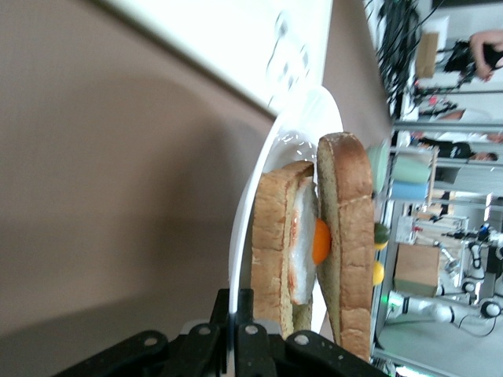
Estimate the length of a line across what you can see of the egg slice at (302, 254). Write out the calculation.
Physical size ≈ 7.9 cm
Endpoints: (301, 304), (304, 178)
Size in the image = √((304 - 301)² + (304 - 178)²) = 126 px
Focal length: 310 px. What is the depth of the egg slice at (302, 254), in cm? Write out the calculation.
Depth = focal length × physical size / size in the image = 310 × 7.9 / 126 = 19.4 cm
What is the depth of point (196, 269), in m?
0.24
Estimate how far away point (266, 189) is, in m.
0.15
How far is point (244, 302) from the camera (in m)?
0.14
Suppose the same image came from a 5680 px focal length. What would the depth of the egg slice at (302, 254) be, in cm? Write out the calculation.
Depth = focal length × physical size / size in the image = 5680 × 7.9 / 126 = 356.1 cm
